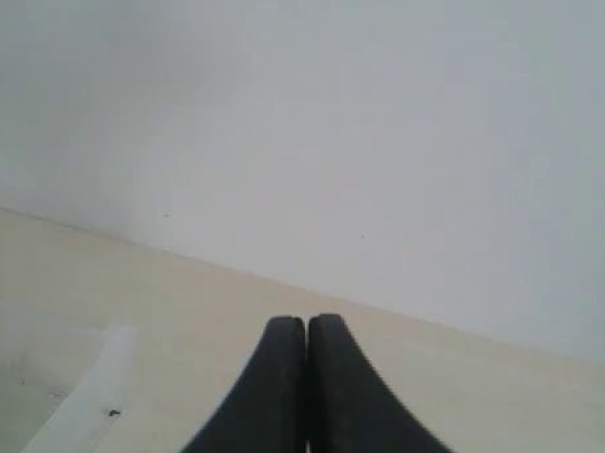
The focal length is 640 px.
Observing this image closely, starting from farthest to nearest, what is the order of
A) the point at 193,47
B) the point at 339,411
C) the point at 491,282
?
1. the point at 491,282
2. the point at 193,47
3. the point at 339,411

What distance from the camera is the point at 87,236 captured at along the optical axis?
689 millimetres

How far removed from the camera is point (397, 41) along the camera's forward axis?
0.569 meters

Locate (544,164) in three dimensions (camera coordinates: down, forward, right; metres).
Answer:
(-0.059, 0.613, 0.228)

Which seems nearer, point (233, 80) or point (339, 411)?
point (339, 411)

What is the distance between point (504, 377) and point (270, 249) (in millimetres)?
271

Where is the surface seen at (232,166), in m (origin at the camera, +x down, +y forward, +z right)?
(-0.060, 0.647, -0.071)

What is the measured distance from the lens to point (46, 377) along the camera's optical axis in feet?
1.593

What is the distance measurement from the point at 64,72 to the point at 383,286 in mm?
389

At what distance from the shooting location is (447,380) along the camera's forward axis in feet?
2.080

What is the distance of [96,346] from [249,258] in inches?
10.34

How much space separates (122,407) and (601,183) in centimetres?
47.0

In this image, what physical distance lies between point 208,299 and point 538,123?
356mm

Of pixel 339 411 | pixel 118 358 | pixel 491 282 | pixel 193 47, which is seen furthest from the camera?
pixel 491 282

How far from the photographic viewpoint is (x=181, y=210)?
0.678 m

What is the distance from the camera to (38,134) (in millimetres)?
651

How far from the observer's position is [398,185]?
63.8 centimetres

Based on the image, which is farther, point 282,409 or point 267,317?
point 267,317

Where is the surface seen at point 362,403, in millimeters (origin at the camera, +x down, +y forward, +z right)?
(23, 87, 8)

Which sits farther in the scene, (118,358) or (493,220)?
(493,220)

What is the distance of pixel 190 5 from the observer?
57.1 cm

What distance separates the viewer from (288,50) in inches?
22.94

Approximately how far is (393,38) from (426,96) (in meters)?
0.062
